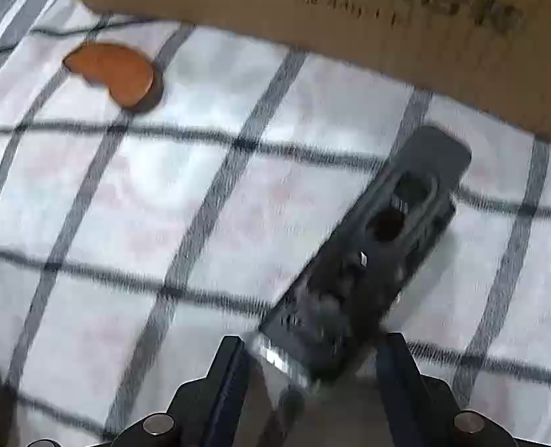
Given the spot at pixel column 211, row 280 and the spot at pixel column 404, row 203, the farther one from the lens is the spot at pixel column 211, row 280.
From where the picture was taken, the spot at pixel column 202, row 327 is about 13 centimeters away.
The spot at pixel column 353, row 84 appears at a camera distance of 14 centimeters.
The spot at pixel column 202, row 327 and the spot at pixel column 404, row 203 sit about 7 centimeters from each other.
